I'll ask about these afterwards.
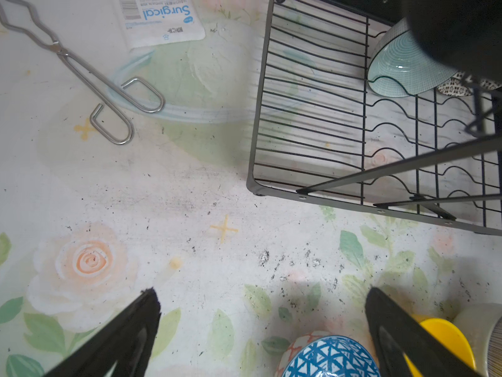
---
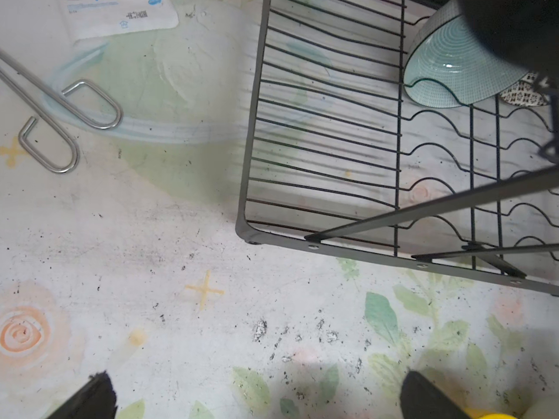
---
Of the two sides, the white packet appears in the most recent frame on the left.
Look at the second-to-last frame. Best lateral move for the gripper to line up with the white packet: left.
